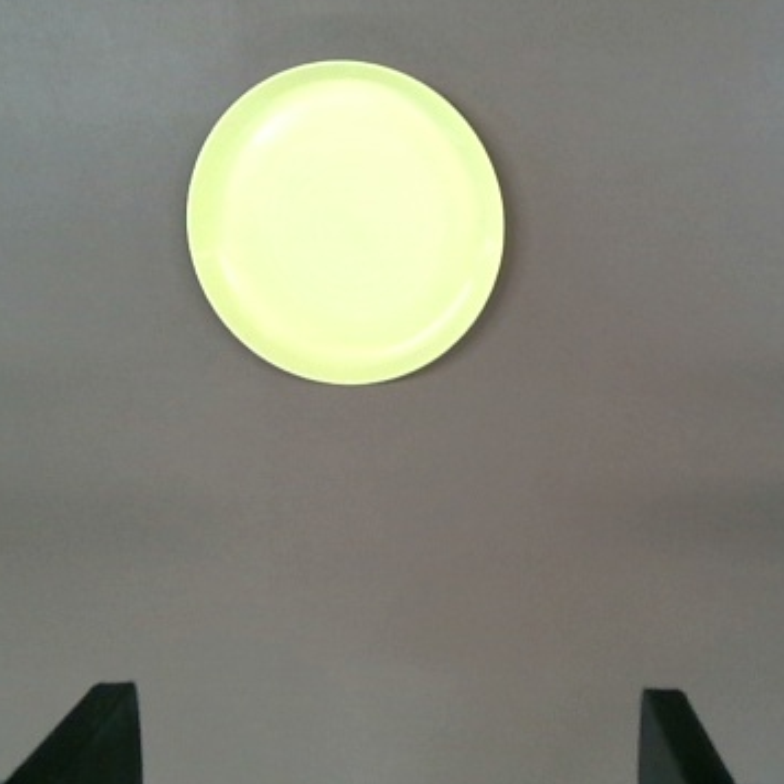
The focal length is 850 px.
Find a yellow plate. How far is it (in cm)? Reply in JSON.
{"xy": [345, 225], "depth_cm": 50.2}
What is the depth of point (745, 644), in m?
0.557
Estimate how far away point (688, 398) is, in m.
0.520
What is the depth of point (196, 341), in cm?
52.6
